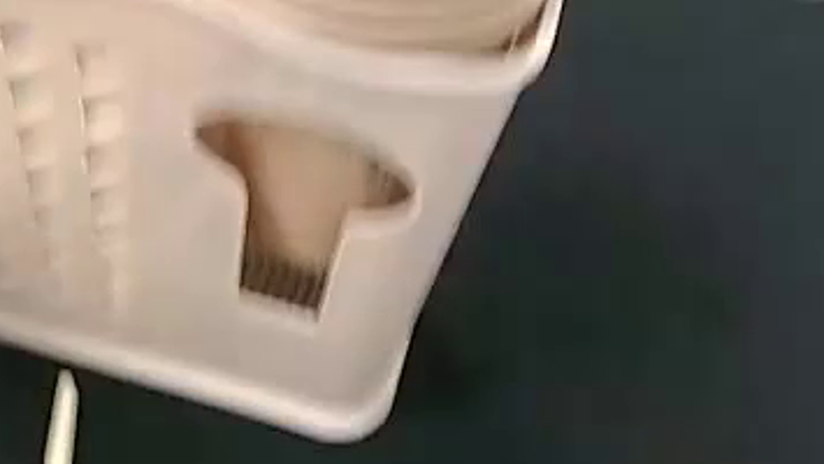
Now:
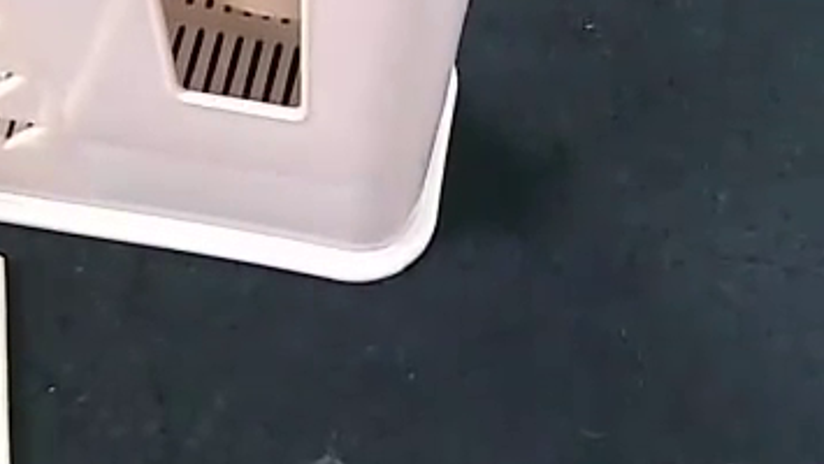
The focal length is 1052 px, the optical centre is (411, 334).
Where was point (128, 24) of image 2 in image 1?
[219, 254]
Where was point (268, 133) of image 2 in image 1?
[291, 326]
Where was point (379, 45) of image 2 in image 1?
[379, 292]
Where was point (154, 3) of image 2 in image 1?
[239, 251]
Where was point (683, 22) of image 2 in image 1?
[589, 280]
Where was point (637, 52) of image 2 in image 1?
[554, 297]
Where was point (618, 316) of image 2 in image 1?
out of view
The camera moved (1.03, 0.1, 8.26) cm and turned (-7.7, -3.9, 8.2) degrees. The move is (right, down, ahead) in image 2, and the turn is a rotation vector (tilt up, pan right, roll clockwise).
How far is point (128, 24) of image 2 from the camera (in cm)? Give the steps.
Same point in image 1: (219, 254)
Lens distortion: small
Corrected for the turn = (219, 254) rotated by (7.7, 3.9, -8.2) degrees = (270, 135)
Shift in x = 270 - 128 = 142 px
Pixels from centre = 270 - 411 = -141 px
Depth = (focal length * move right - pixels from centre * move ahead) / shift = (1052 * 1.03 - (-141) * 8.26) / 142 = (1083.56 - (-1164.66)) / 142 = 2248.22 / 142 = 15.8 cm
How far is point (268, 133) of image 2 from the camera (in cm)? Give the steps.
Same point in image 1: (291, 326)
Lens distortion: small
Corrected for the turn = (291, 326) rotated by (7.7, 3.9, -8.2) degrees = (352, 197)
Shift in x = 352 - 268 = 84 px
Pixels from centre = 352 - 411 = -59 px
Depth = (focal length * move right - pixels from centre * move ahead) / shift = (1052 * 1.03 - (-59) * 8.26) / 84 = (1083.56 - (-487.34)) / 84 = 1570.9 / 84 = 18.7 cm
